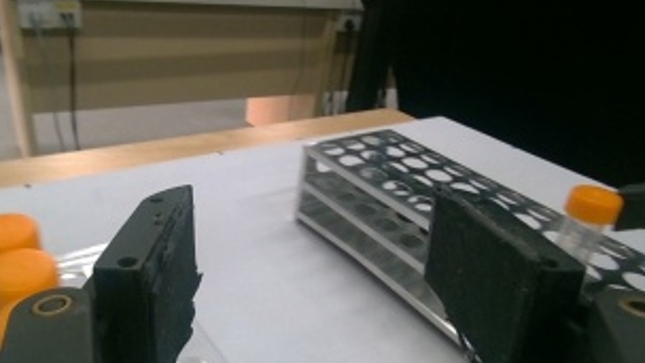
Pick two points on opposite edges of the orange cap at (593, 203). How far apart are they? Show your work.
True size ≈ 1.6 cm
Edges: (588, 220), (599, 188)
Apparent size = √((599 - 588)² + (220 - 188)²) = 34 px
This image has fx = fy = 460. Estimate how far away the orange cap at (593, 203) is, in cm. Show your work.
Distance = focal length · true size / apparent size = 460 · 1.6 / 34 = 21.6 cm
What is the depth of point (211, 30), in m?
1.60
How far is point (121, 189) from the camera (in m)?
0.43
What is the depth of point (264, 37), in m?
1.70
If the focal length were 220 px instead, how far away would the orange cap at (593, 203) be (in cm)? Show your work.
Distance = focal length · true size / apparent size = 220 · 1.6 / 34 = 10.4 cm
